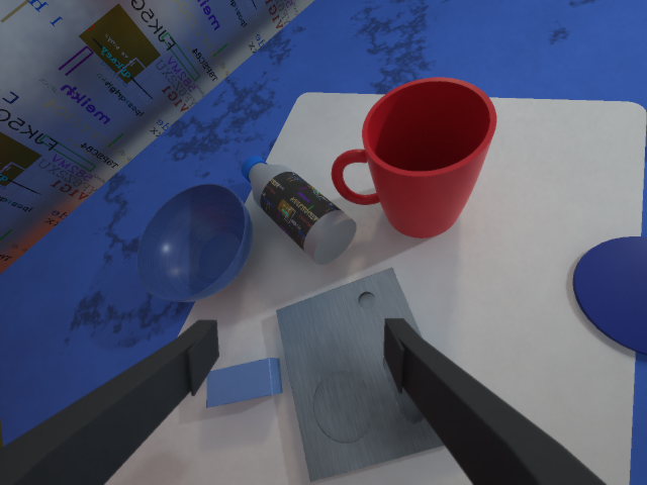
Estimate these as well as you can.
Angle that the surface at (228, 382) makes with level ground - 0 deg
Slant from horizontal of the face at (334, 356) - 0 deg
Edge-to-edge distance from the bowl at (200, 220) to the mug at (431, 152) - 9.1 cm
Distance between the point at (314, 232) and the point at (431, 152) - 13.1 cm
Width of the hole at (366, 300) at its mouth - 1.5 cm
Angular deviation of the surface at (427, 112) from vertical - 1 deg
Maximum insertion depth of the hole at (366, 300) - 0.8 cm
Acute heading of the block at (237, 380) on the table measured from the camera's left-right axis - 11 deg
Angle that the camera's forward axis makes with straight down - 29 deg
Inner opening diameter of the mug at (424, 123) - 7.6 cm
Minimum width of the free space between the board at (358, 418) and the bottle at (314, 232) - 2.6 cm
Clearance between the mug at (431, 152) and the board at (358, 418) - 3.6 cm
